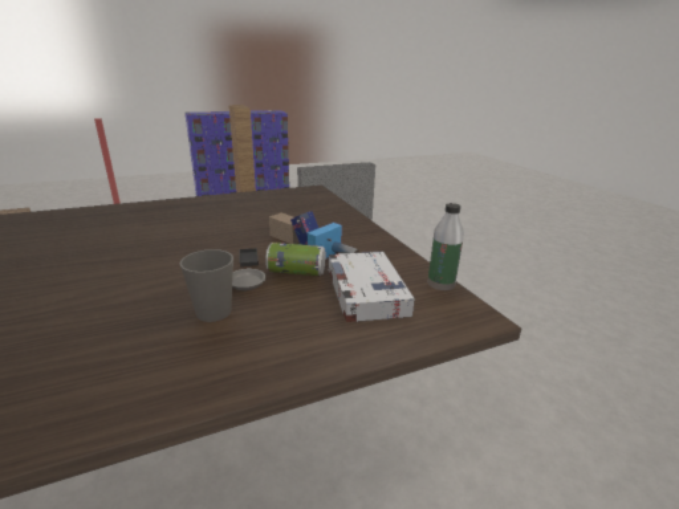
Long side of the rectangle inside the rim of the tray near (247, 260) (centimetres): 7 centimetres
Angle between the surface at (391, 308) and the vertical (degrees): 0°
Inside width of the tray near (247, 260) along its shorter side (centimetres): 4 centimetres
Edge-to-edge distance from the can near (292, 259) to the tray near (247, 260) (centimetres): 3 centimetres
